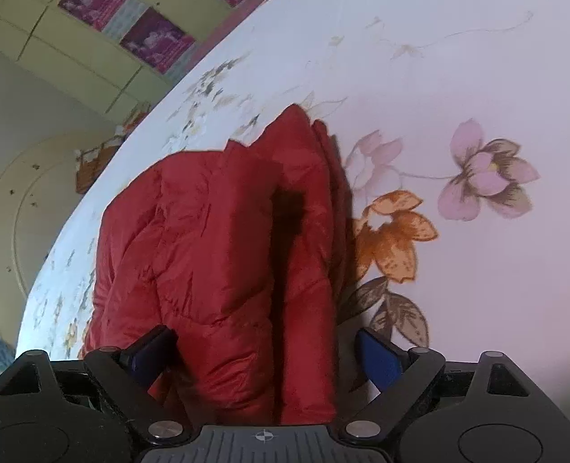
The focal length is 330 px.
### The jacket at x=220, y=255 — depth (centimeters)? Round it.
12

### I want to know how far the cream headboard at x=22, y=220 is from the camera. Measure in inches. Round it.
53

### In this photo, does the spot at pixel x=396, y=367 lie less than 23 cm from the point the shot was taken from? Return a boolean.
true

